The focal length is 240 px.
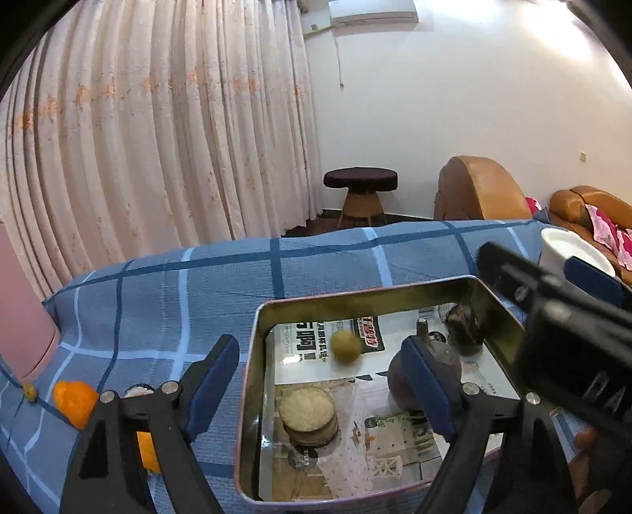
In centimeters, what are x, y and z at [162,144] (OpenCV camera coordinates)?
(-73.3, -60.5, 86.1)

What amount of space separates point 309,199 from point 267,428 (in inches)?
89.73

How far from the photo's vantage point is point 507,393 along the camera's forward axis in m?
0.127

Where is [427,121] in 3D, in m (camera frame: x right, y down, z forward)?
(0.994, -1.370, 1.739)

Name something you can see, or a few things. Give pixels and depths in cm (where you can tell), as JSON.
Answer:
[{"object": "dark purple fruit", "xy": [395, 379], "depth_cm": 13.6}, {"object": "cup", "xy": [569, 248]}, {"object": "metal tin", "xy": [252, 356], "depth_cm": 15.1}, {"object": "orange fruit", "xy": [75, 403]}, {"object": "blue checked cloth", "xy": [324, 269], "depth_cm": 23.6}, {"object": "small yellow-green round fruit", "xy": [345, 346], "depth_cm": 18.0}]

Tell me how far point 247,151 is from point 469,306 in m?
1.586

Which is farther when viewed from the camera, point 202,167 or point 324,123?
point 324,123

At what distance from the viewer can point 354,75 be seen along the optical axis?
5.639ft

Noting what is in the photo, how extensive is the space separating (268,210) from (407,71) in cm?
179.6

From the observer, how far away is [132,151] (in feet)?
2.424

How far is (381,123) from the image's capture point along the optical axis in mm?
1923

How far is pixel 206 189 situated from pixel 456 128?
2.095 metres

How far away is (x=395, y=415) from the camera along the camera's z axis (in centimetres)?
14.0

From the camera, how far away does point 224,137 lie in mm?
1157

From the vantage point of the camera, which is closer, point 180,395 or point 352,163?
point 180,395

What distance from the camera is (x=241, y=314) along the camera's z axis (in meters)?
0.223

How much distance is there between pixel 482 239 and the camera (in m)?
0.242

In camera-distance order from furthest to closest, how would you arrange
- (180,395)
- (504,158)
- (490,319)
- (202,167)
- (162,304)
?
(504,158)
(202,167)
(162,304)
(490,319)
(180,395)
